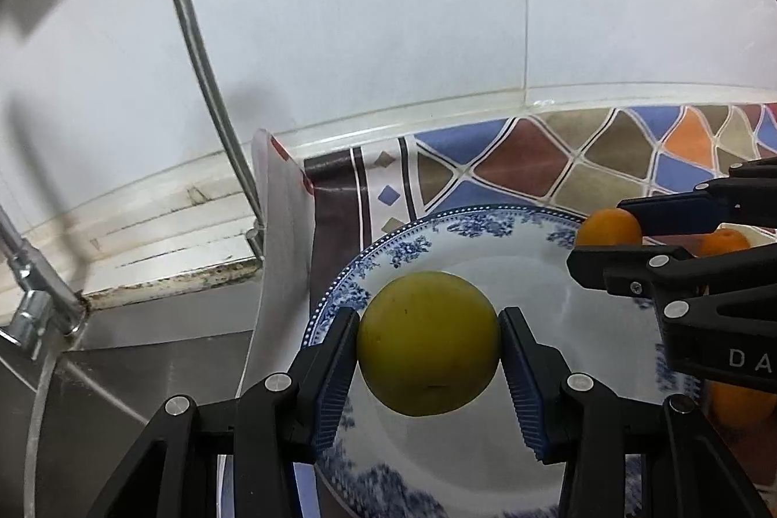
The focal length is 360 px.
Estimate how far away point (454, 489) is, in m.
0.12
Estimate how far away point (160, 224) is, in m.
0.27
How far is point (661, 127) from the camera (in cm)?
30.6
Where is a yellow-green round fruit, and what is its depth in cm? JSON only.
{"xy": [427, 331], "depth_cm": 9.5}
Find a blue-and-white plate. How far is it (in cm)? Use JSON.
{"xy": [456, 488], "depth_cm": 12.3}
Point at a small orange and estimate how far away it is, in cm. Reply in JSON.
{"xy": [610, 226], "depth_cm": 13.5}
